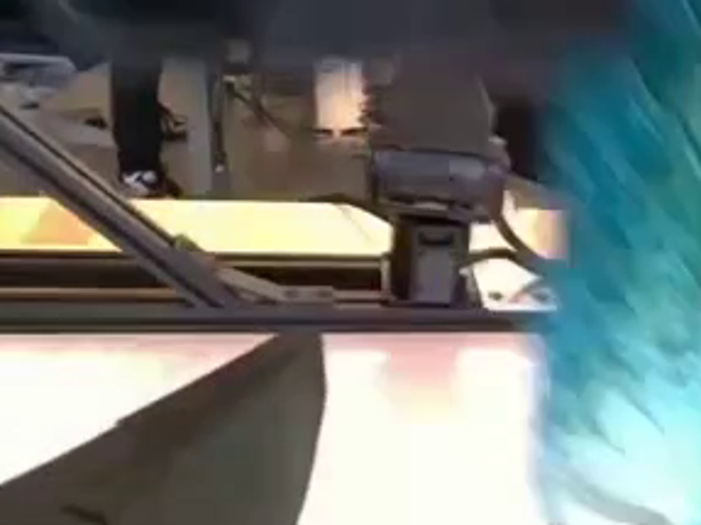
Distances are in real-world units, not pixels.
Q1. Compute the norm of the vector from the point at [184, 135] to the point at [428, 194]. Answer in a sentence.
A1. The Euclidean distance from the point at [184, 135] to the point at [428, 194] measures 1.62 metres.

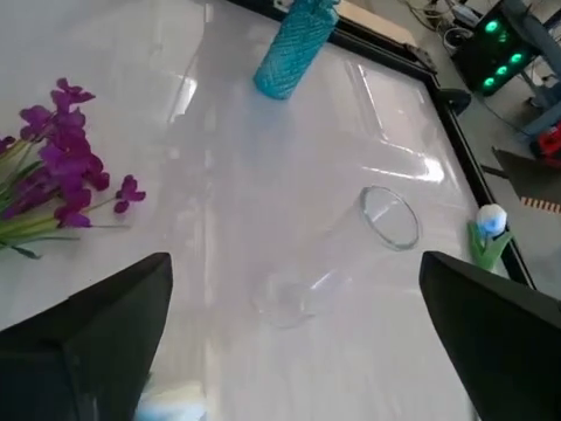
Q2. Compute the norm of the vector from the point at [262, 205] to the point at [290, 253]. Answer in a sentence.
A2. The Euclidean distance from the point at [262, 205] to the point at [290, 253] measures 0.06 metres.

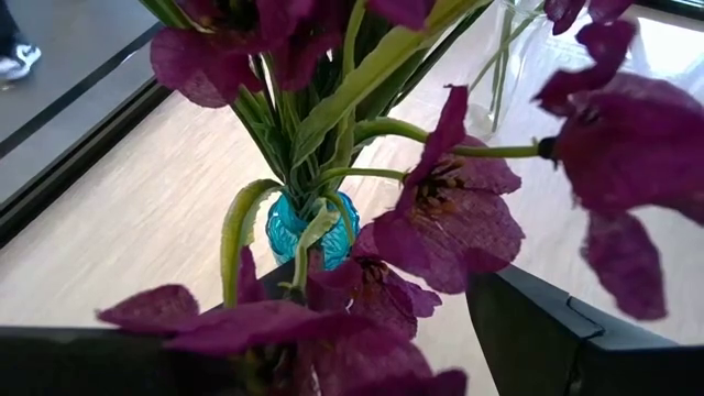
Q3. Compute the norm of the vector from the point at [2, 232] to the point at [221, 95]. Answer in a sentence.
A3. The Euclidean distance from the point at [2, 232] to the point at [221, 95] measures 0.36 metres.

